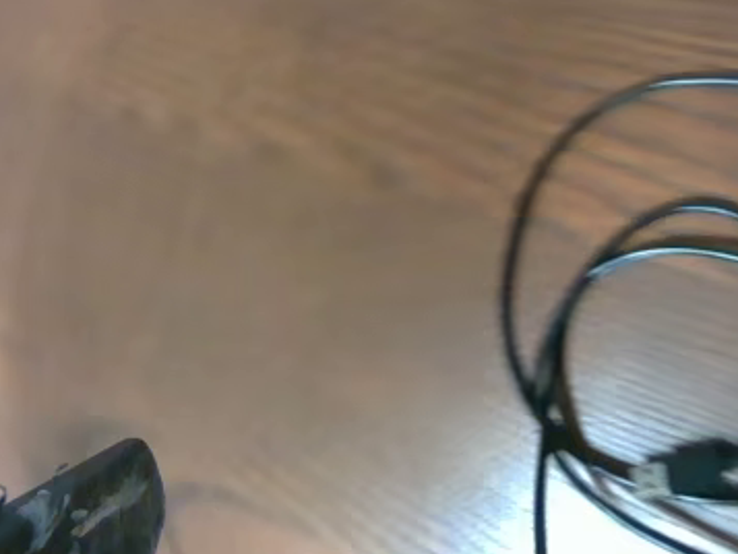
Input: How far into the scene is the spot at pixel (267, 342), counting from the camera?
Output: 0.375m.
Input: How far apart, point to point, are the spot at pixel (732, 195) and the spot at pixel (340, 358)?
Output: 0.199m.
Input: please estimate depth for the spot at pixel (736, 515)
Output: 0.225m.
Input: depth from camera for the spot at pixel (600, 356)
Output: 0.260m.
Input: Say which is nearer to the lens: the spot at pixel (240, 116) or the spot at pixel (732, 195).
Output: The spot at pixel (732, 195).
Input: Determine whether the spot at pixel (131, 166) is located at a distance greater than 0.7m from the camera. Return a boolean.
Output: False
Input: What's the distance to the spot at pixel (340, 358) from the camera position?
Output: 0.344m.
